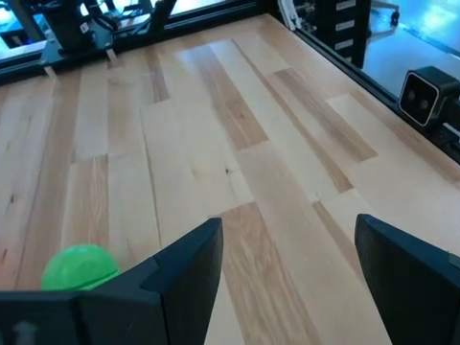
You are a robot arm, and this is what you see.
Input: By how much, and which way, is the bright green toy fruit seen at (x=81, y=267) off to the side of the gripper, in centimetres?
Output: Left: 13.2 centimetres
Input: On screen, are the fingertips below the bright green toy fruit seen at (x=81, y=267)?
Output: No
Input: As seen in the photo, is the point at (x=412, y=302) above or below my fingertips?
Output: Below
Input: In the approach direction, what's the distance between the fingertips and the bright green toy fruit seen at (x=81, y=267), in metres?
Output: 0.081 metres
